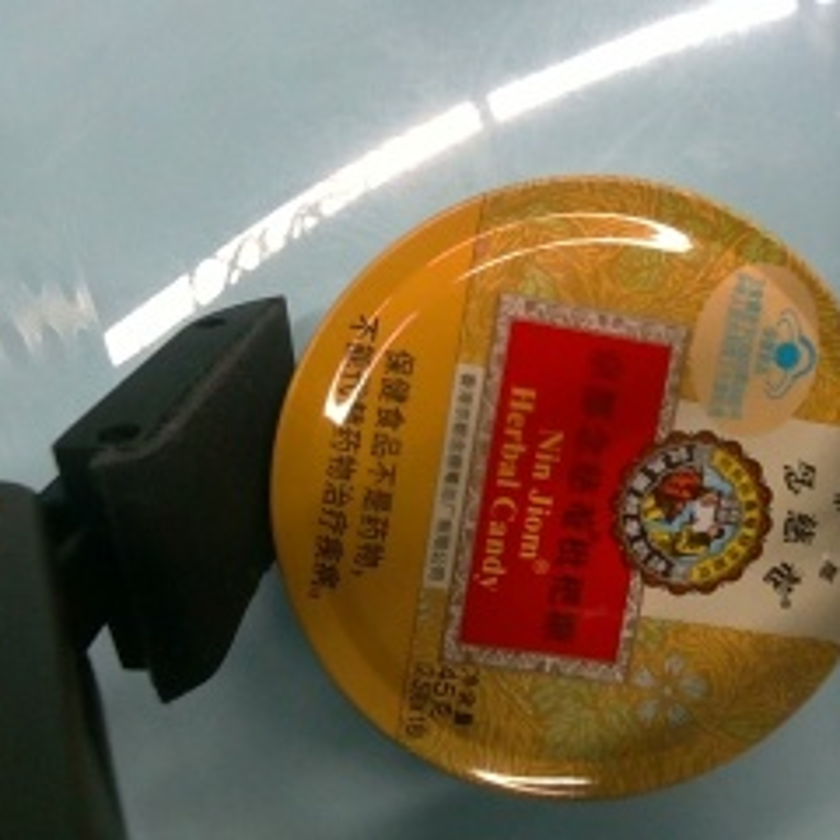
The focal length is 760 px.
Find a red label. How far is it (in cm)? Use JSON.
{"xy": [579, 393], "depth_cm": 7.4}
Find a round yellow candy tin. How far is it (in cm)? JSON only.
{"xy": [579, 495], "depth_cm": 7.5}
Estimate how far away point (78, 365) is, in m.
0.102
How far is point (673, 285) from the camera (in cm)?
7.4
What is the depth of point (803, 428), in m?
0.076
